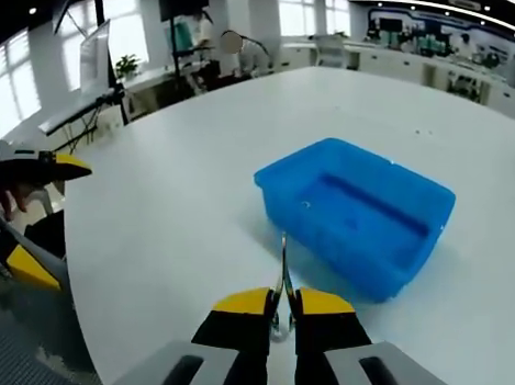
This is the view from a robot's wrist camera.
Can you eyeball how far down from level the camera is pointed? 38°
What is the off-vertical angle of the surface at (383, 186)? 9°
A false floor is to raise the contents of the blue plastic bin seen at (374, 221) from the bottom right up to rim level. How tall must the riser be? 1.9 inches
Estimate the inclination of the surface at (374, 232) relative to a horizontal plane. 1°
